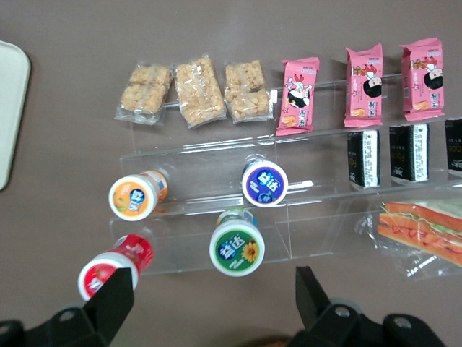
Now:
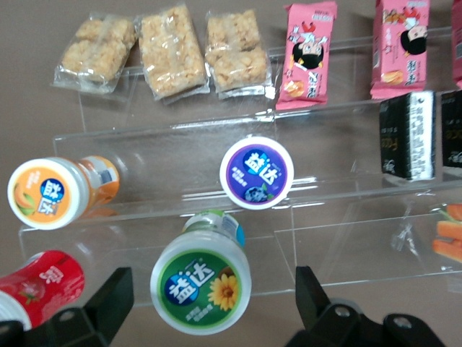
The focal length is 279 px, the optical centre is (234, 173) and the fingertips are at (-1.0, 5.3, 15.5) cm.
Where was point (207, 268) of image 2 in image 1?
[241, 239]
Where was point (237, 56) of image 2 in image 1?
[248, 97]
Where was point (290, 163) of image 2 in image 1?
[285, 177]
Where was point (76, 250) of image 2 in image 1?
[145, 234]
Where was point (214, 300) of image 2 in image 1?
[244, 256]
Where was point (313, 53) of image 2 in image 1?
[302, 96]
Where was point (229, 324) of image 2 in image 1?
[252, 270]
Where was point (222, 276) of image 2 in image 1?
[249, 243]
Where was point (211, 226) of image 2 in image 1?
[238, 217]
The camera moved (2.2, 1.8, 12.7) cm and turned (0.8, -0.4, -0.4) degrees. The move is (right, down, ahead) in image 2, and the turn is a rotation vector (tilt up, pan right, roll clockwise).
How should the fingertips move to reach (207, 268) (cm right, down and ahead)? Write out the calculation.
In image 1: (241, 239)
Lens distortion: small
Without the rotation = (241, 239) rotated by (-0.8, 0.4, 0.4) degrees = (243, 243)
Shift in x = 243 - 207 = 36 px
Pixels from centre = 243 - 234 = 9 px
Depth = (focal length * move right - pixels from centre * move ahead) / shift = (279 * 2.2 - 9 * 12.7) / 36 = (613.8 - 114.3) / 36 = 499.5 / 36 = 13.9 cm
Right of the camera = (x - centre x) * depth / focal length = (207 - 234) * 13.9 / 279 = -1.3 cm
Down from the camera = (y - centre y) * depth / focal length = (268 - 173) * 13.9 / 279 = 4.7 cm
From the fingertips = (right, down, depth) - fingertips = (-1.3, 4.7, 13.9) - (-1.0, 5.3, 15.5) = (-0.3, -0.6, -1.6) cm
Is that point where the fingertips would close? yes
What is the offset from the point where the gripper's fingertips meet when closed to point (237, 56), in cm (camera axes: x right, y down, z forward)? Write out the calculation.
In image 1: (248, 97)
Lens distortion: small
Without the rotation = (248, 97) rotated by (-0.8, 0.4, 0.4) degrees = (250, 101)
Shift in y = 101 - 56 = 45 px
Pixels from centre = 101 - 173 = -72 px
Depth = (focal length * move down - pixels from centre * move ahead) / shift = (279 * 1.8 - (-72) * 12.7) / 45 = (502.2 - (-914.4)) / 45 = 1416.6 / 45 = 31.5 cm
Right of the camera = (x - centre x) * depth / focal length = (237 - 234) * 31.5 / 279 = 0.3 cm
Down from the camera = (y - centre y) * depth / focal length = (56 - 173) * 31.5 / 279 = -13.2 cm
From the fingertips = (right, down, depth) - fingertips = (0.3, -13.2, 31.5) - (-1.0, 5.3, 15.5) = (1.3, -18.5, 16.0) cm
Is that point where the fingertips would close? no
